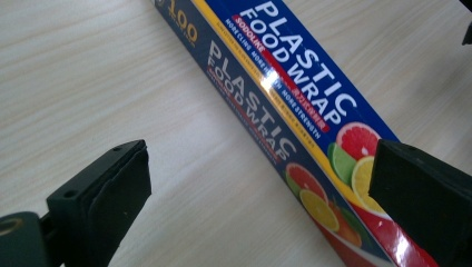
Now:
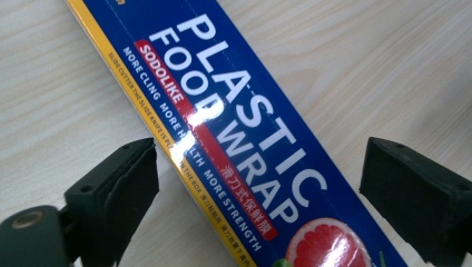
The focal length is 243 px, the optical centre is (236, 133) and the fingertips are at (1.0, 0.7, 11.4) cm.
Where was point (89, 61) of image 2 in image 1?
[171, 43]
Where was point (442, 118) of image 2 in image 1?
[431, 87]
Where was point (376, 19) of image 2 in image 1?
[376, 15]
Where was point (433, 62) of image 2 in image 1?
[422, 46]
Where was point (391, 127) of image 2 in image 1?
[393, 92]
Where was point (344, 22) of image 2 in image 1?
[352, 17]
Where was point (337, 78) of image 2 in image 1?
[350, 56]
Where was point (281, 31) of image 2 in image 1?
[306, 23]
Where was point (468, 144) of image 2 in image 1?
[452, 106]
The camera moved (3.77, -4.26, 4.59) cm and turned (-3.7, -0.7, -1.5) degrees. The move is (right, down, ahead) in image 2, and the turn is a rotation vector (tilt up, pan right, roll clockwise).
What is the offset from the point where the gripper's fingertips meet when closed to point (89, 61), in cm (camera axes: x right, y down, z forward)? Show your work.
Same point in image 1: (171, 43)
Lens distortion: small
With the camera's turn undone = (171, 43) rotated by (3.7, 0.7, 1.5) degrees = (175, 23)
Parallax in x = 175 - 89 = 86 px
Pixels from centre = 175 - 236 = -61 px
Depth = (focal length * move right - pixels from centre * move ahead) / parallax = (243 * 3.77 - (-61) * 4.59) / 86 = (916.11 - (-279.99)) / 86 = 1196.1 / 86 = 13.9 cm
Right of the camera = (x - centre x) * depth / focal length = (89 - 236) * 13.9 / 243 = -8.4 cm
Down from the camera = (y - centre y) * depth / focal length = (61 - 133) * 13.9 / 243 = -4.1 cm
From the fingertips = (right, down, depth) - fingertips = (-8.4, -4.1, 13.9) - (1.0, 0.7, 11.4) = (-9.4, -4.8, 2.5) cm
Between the fingers? no
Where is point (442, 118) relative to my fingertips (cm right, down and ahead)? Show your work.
Same point in image 1: (431, 87)
Lens distortion: small
With the camera's turn undone = (431, 87) rotated by (3.7, 0.7, 1.5) degrees = (440, 75)
Parallax in y = 75 - 118 = -43 px
Pixels from centre = 75 - 133 = -58 px
Depth = (focal length * move down - pixels from centre * move ahead) / parallax = (243 * (-4.26) - (-58) * 4.59) / (-43) = (-1035.18 - (-266.22)) / (-43) = -768.96 / (-43) = 17.9 cm
Right of the camera: about 15.4 cm
Down from the camera: about -1.1 cm
From the fingertips = (right, down, depth) - fingertips = (15.4, -1.1, 17.9) - (1.0, 0.7, 11.4) = (14.4, -1.8, 6.5) cm
Between the fingers? no
